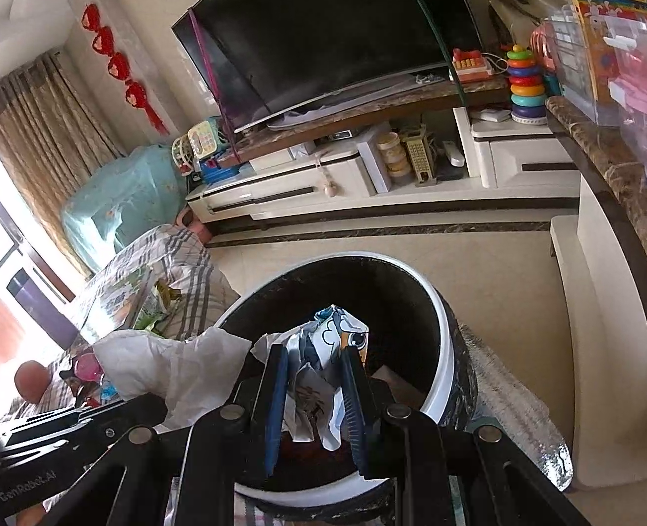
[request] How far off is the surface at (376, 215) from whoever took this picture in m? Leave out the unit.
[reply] 1.21
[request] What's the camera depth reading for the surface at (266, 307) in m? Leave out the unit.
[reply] 0.27
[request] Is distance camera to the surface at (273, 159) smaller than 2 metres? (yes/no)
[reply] yes
